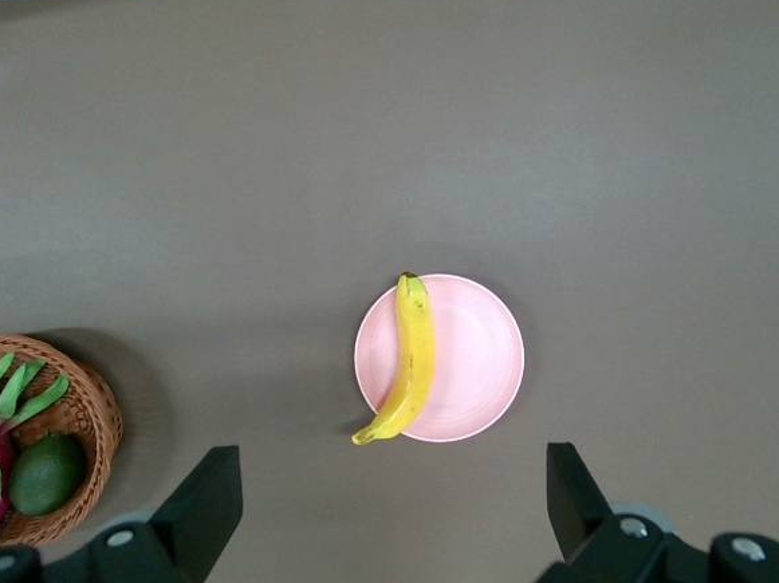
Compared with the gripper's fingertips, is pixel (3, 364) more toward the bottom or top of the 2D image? Top.
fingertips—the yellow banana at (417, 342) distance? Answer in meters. 0.425 metres.
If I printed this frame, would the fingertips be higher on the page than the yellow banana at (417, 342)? No.
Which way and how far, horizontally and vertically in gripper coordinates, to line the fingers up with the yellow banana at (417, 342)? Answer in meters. Right 0.003 metres / down 0.077 metres.
